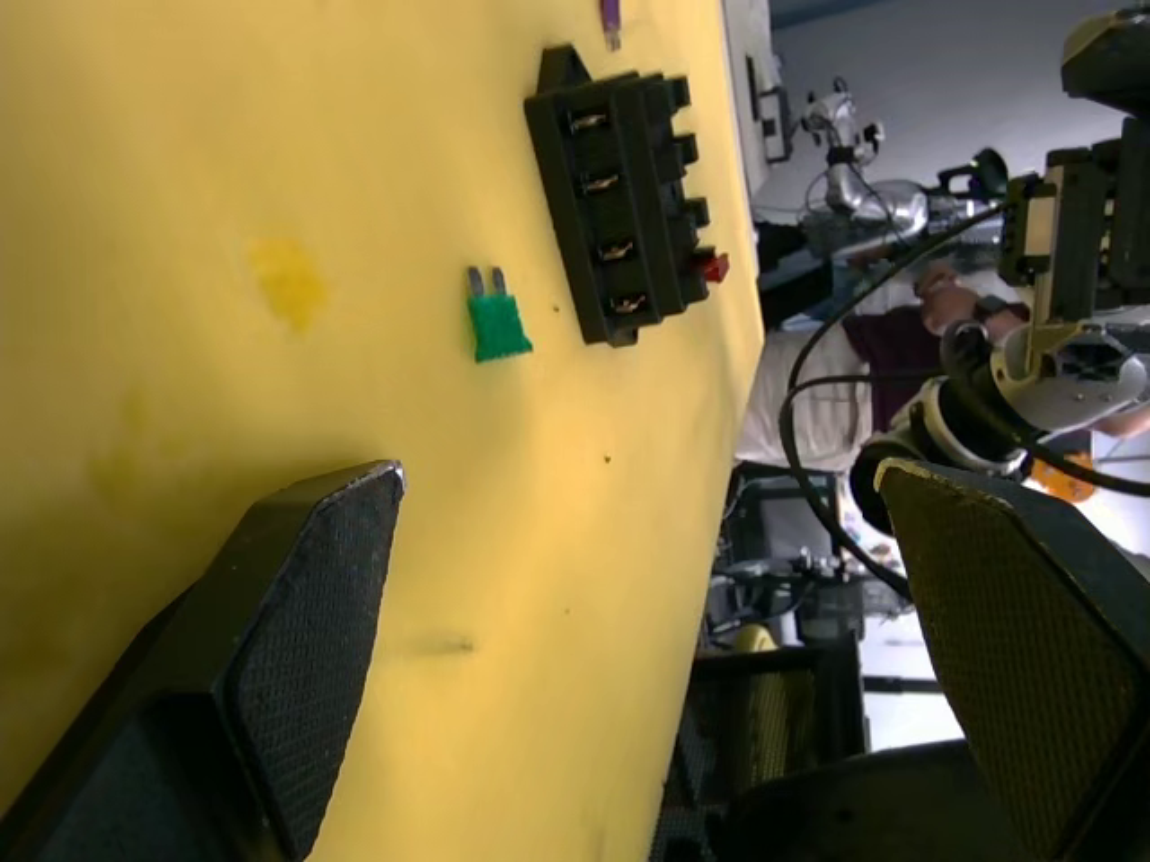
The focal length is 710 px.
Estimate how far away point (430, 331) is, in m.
0.123
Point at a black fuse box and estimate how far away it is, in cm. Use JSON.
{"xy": [613, 160], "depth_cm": 17.7}
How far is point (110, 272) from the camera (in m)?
0.071
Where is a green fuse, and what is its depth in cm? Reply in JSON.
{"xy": [496, 324], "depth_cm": 14.1}
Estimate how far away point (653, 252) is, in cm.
18.8
